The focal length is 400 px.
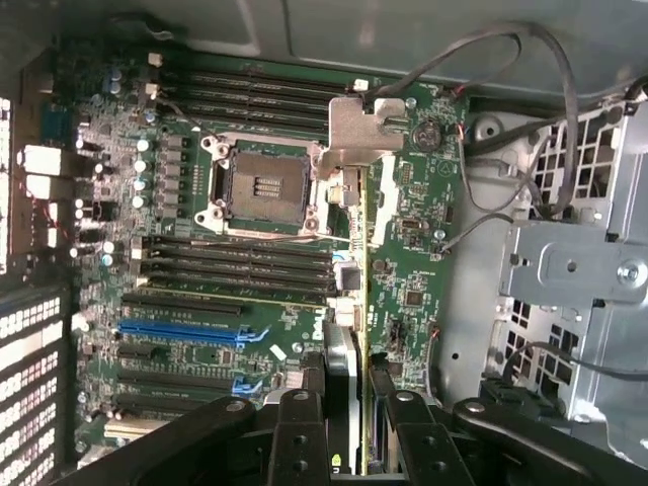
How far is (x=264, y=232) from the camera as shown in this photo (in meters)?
0.300

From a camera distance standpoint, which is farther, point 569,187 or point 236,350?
point 236,350

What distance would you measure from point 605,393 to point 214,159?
29.8 centimetres

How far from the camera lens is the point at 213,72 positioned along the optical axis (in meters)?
0.286

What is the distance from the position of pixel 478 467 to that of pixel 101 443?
0.326 m

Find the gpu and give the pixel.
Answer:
[347,285]

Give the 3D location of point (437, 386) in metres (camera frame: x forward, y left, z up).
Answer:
(0.336, -0.097, -0.117)

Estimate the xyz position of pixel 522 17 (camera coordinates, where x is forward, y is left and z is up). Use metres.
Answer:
(0.190, -0.097, 0.111)

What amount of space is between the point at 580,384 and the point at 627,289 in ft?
0.209

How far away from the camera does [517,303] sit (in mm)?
315

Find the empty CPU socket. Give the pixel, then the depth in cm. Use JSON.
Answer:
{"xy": [266, 184], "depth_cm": 29.6}

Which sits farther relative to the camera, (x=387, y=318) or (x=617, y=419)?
(x=387, y=318)

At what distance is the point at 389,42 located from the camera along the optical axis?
0.239 metres

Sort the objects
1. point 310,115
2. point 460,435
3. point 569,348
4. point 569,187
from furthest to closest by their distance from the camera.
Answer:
point 310,115, point 569,348, point 569,187, point 460,435

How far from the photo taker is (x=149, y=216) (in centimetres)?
29.8

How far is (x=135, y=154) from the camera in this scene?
0.292 metres

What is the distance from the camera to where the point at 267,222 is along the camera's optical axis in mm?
300

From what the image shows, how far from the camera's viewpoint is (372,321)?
0.312m

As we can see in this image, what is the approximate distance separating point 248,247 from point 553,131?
0.799ft

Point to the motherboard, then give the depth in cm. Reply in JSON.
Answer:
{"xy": [415, 252], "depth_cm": 30.7}
